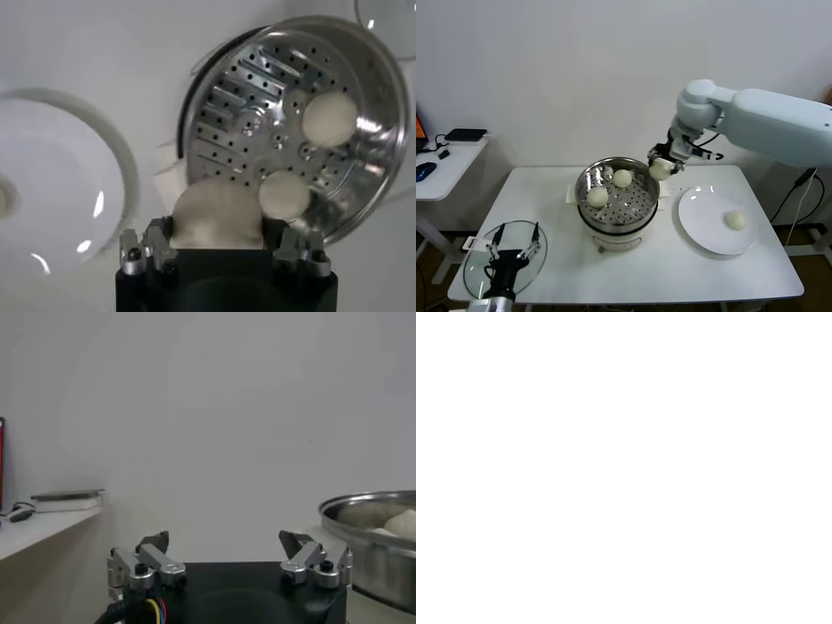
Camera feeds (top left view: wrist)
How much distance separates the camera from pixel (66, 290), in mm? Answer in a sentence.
The camera is separated from pixel (66, 290) by 557 mm.
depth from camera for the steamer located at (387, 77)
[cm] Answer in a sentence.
The estimated depth of the steamer located at (387, 77) from the camera is 34.5 cm.
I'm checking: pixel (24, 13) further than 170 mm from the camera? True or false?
True.
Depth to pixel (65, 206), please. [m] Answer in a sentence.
Along the camera's viewing axis, pixel (65, 206) is 0.504 m out.
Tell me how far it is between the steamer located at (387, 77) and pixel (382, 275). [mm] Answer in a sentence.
The actual distance between the steamer located at (387, 77) and pixel (382, 275) is close to 532 mm.
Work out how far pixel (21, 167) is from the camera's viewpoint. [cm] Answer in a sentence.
Pixel (21, 167) sits 46.9 cm from the camera.
